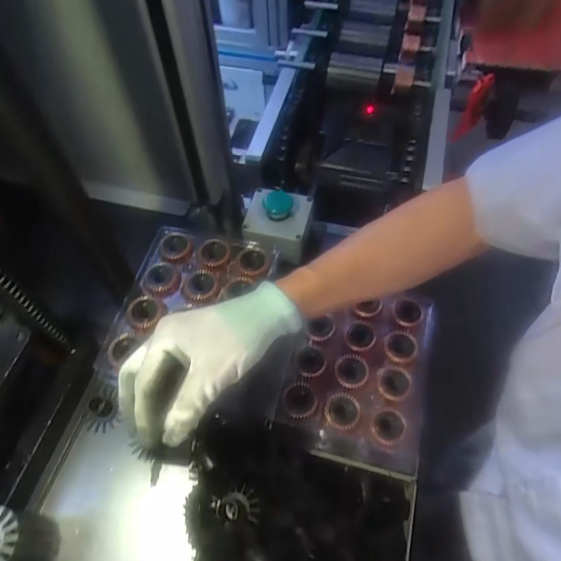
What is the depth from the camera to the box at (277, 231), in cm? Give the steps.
Opposite edges: (304, 195), (287, 262)
True span parallel to the image plane ≈ 8.9 cm
Span in the image = sqrt((304 - 287)^2 + (262 - 195)^2) = 69 px
Focal length ≈ 440 px
Distance from the camera = focal length * true span / span in the image = 440 * 8.9 / 69 = 56.8 cm
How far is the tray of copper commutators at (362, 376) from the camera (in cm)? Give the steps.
Opposite edges: (405, 293), (405, 479)
True span parallel to the image plane ≈ 21.0 cm
Span in the image = 479 - 293 = 186 px
Distance from the camera = focal length * true span / span in the image = 440 * 21.0 / 186 = 49.7 cm
